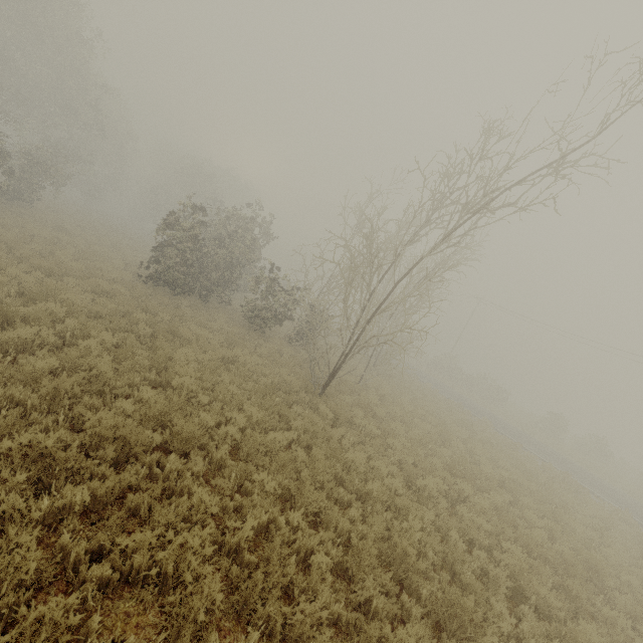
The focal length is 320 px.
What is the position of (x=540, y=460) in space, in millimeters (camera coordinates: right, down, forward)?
(13796, 8785, 20297)

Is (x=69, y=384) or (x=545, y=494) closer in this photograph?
(x=69, y=384)

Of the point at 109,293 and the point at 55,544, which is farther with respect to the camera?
the point at 109,293

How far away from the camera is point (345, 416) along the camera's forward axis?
10.7m

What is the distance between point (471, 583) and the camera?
575 centimetres

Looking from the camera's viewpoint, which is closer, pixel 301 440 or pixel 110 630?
pixel 110 630

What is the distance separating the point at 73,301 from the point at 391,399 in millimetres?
14051

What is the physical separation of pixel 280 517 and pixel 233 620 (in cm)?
150

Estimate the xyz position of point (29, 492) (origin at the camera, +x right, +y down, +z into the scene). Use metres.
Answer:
(-3.54, 2.08, 3.89)

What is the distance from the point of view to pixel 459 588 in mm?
5711

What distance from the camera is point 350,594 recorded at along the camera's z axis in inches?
188

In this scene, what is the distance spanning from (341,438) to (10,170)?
21.5 m

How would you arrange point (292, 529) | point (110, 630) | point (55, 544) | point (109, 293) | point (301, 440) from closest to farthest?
1. point (110, 630)
2. point (55, 544)
3. point (292, 529)
4. point (301, 440)
5. point (109, 293)

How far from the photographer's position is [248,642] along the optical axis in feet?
12.1

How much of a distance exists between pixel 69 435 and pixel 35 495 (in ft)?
3.14

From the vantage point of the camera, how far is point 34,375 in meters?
5.82

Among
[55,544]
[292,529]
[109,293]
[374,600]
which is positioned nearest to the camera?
[55,544]

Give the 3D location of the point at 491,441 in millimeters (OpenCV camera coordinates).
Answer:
(9592, 6763, 18109)

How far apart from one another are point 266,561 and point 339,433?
5472 mm

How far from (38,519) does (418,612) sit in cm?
534

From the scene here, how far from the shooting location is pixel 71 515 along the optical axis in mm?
3941

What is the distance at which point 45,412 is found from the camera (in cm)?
521

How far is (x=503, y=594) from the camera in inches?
235
